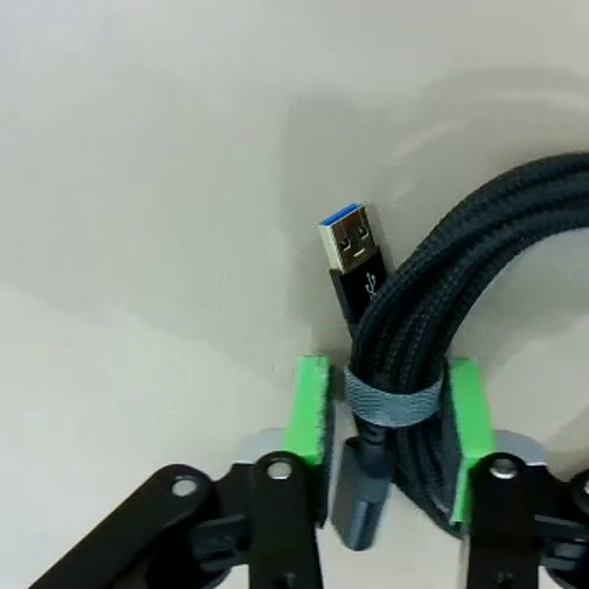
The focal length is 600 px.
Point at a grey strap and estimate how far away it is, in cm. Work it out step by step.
Location: (387, 400)
Endpoints: (346, 396), (438, 406)
Apparent span = √((438 - 346)² + (406 - 396)²) = 93 px
Physical span ≈ 2.3 cm
Distance from the camera = focal length · physical span / apparent span = 600 · 2.3 / 93 = 14.8 cm
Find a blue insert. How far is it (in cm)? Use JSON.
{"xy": [341, 214], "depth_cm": 13.9}
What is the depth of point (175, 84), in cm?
13.5
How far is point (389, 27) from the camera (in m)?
0.131
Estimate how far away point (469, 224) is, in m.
0.132
